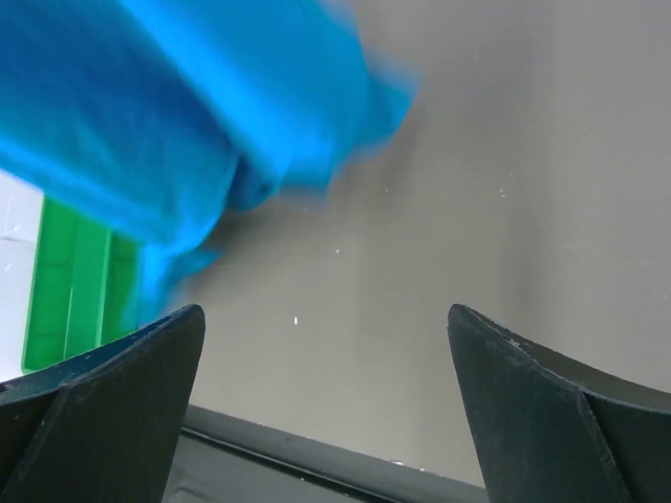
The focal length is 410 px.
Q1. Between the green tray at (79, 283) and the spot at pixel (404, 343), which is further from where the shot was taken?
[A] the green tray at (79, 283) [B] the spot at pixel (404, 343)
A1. A

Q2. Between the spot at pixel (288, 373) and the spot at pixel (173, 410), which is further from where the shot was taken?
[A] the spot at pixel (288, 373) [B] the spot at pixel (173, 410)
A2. A

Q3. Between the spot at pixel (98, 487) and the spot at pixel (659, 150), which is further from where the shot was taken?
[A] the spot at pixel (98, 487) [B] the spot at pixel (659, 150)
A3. B

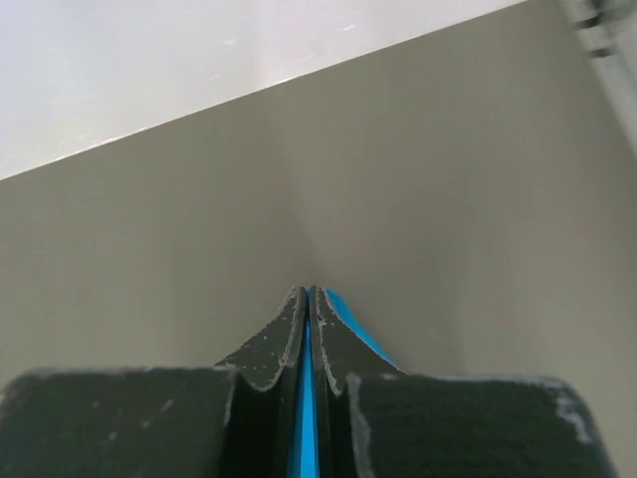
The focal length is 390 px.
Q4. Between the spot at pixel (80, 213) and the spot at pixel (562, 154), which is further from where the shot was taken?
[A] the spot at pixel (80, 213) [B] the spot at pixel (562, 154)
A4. A

